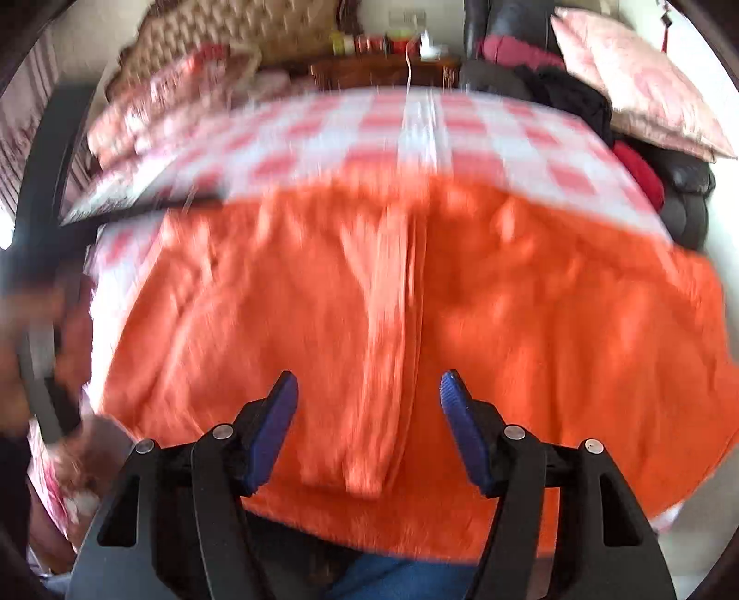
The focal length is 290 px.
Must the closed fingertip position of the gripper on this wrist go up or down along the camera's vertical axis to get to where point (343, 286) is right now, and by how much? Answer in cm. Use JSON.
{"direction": "up", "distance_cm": 4.9}

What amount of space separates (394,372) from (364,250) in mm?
80

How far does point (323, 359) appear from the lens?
0.147m

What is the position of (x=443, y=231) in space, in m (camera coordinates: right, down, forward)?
(0.046, -0.048, 0.175)

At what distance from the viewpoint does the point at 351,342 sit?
14.9cm

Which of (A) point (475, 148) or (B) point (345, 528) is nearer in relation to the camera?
(B) point (345, 528)

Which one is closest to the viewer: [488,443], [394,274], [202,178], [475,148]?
[488,443]

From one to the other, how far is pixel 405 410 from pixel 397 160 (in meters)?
0.236

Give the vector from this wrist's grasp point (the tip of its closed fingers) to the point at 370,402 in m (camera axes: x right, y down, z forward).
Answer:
(-0.002, 0.009, 0.001)

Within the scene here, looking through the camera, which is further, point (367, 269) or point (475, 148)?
point (475, 148)

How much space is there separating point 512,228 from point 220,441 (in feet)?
0.615

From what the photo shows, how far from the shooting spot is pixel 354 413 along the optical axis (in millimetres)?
130

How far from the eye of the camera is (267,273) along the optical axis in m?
0.178

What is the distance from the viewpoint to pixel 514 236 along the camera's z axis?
16.1cm

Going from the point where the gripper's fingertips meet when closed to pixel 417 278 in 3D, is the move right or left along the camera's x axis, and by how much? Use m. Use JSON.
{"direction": "right", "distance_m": 0.024}

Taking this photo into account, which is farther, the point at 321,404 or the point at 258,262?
the point at 258,262

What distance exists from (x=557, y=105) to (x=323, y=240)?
0.713 metres

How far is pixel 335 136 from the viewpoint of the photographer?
30.6 cm

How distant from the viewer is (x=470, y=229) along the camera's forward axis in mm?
170

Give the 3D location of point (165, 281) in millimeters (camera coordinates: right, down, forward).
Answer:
(-178, -22, 198)

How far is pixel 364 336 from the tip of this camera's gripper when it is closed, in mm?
29

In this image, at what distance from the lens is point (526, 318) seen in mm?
139

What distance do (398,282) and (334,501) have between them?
119mm

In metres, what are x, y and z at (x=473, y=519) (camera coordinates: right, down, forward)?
(0.046, 0.097, 0.097)

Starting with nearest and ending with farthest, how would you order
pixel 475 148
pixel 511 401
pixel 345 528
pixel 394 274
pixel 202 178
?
1. pixel 345 528
2. pixel 511 401
3. pixel 394 274
4. pixel 475 148
5. pixel 202 178

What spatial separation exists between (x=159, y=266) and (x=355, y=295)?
19.5cm

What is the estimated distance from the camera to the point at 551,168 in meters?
0.243
